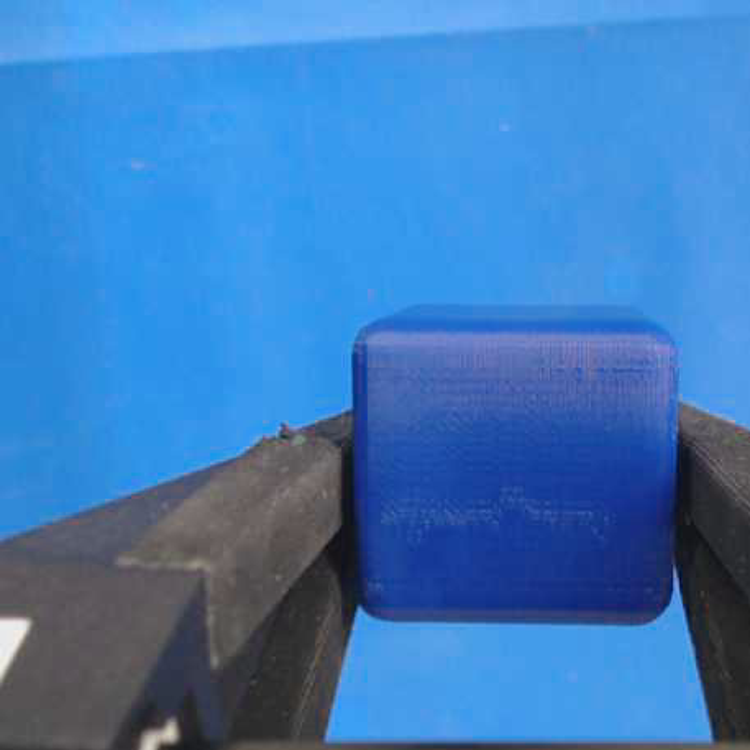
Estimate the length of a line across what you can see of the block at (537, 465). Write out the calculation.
Physical size ≈ 4.1 cm
Endpoints: (354, 463), (675, 467)
Apparent size = √((675 - 354)² + (467 - 463)²) = 321 px
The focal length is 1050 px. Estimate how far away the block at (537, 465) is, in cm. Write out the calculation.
Distance from the camera = focal length × physical size / apparent size = 1050 × 4.1 / 321 = 13.4 cm
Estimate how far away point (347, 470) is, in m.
0.14
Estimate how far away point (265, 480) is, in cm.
12.2
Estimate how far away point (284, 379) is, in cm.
38.4
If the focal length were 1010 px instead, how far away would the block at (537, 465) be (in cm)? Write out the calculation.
Distance from the camera = focal length × physical size / apparent size = 1010 × 4.1 / 321 = 12.9 cm
